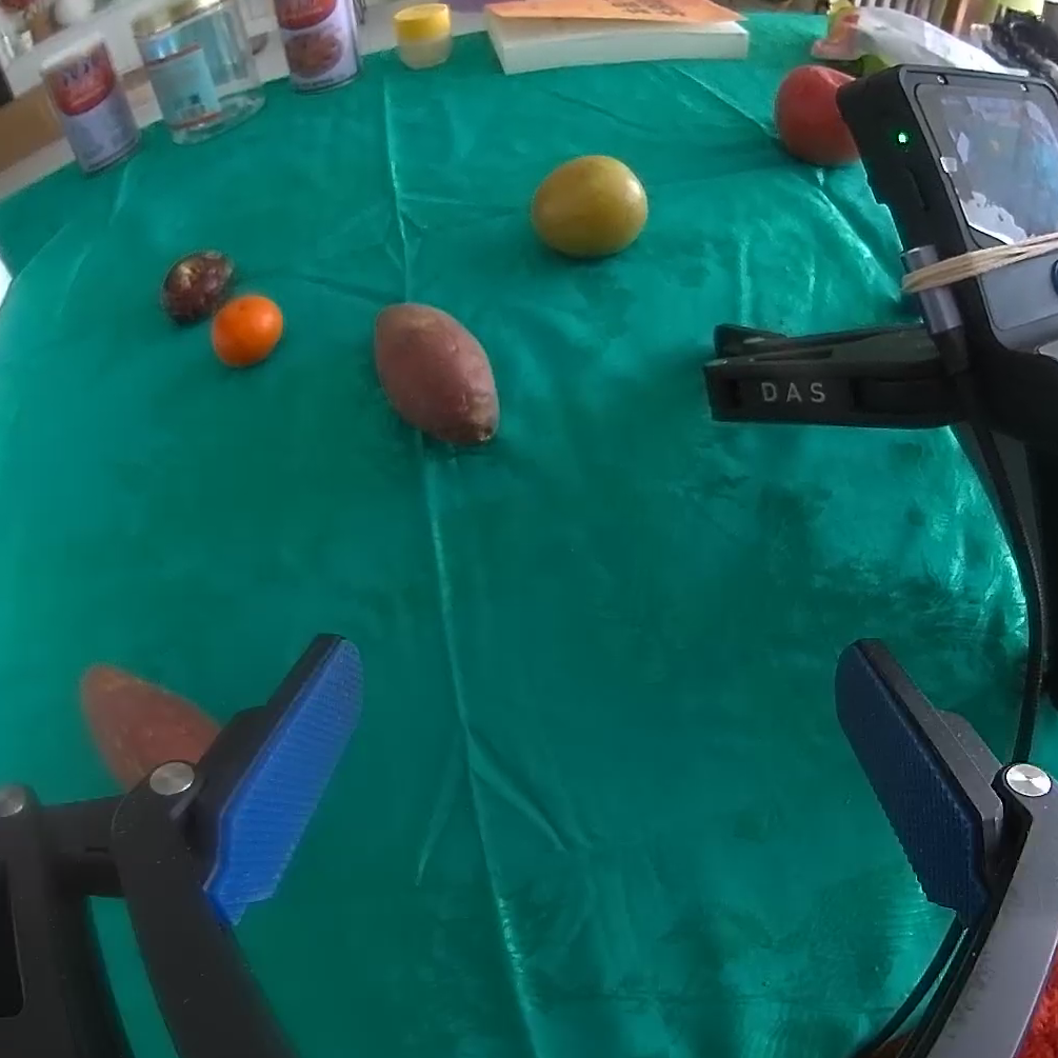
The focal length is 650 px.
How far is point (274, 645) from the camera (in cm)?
19.8
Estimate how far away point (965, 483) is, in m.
0.235
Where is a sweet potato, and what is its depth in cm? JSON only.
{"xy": [431, 364], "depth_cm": 22.2}
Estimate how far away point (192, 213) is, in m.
0.348
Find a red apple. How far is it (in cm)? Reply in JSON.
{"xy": [804, 107], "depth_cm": 33.5}
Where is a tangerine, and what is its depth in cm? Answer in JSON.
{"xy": [248, 326], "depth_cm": 25.5}
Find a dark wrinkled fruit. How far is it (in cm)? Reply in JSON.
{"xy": [196, 283], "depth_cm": 27.8}
